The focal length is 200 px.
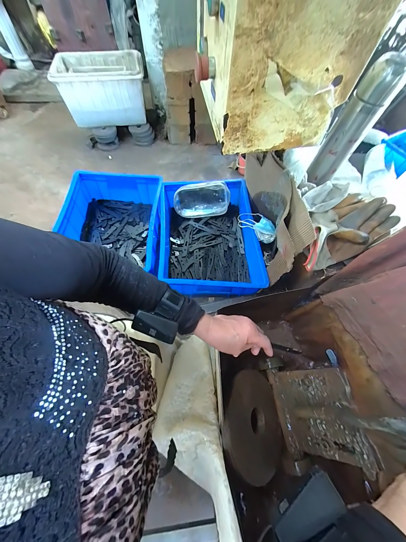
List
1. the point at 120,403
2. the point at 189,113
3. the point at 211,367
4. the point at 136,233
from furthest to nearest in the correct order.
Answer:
the point at 189,113 → the point at 136,233 → the point at 211,367 → the point at 120,403

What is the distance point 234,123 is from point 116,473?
459mm

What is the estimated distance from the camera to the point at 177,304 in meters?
0.34

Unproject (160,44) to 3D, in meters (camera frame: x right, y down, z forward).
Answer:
(-0.332, -1.774, 1.580)

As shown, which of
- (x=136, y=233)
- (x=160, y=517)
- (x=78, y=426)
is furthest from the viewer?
(x=160, y=517)

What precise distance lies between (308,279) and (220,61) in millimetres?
457

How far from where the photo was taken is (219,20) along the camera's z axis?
0.937ft

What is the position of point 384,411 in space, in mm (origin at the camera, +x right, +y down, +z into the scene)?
(274, 212, 304)

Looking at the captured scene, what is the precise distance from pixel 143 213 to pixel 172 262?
26.0 cm

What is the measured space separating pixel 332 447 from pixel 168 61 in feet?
7.59

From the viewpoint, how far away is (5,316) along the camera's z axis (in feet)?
0.49

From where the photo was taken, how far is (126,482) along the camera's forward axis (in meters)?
0.18

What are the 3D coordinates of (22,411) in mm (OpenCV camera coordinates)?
(-125, 97, 139)

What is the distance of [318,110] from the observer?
1.094ft

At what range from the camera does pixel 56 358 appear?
0.17m

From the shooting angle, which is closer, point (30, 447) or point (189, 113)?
point (30, 447)

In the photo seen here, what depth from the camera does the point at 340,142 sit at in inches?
16.88

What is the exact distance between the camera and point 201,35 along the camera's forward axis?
37.7 cm

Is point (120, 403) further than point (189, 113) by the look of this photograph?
No

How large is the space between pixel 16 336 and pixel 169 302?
206 millimetres

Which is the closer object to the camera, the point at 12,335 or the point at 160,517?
the point at 12,335

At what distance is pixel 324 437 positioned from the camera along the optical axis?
385 mm

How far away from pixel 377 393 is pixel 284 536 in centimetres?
24.6
